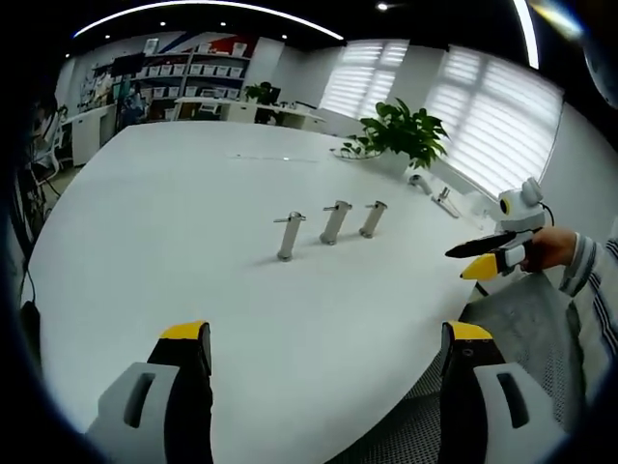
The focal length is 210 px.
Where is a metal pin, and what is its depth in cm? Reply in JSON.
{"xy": [379, 207], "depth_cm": 32.5}
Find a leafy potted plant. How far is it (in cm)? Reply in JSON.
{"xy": [398, 130], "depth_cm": 73.3}
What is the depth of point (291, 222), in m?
0.216
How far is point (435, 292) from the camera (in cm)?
29.1
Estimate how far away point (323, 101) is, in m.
3.592
